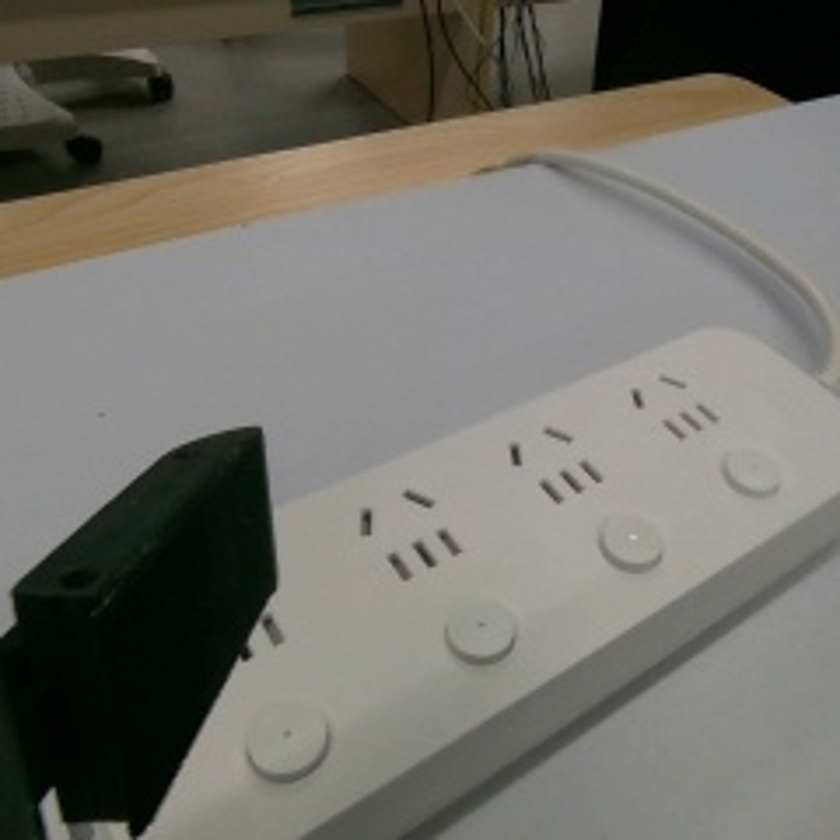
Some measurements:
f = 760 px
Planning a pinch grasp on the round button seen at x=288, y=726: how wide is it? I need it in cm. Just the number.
1.4
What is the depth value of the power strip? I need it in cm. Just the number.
16.8
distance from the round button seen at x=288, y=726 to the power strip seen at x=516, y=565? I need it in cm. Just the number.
5.7
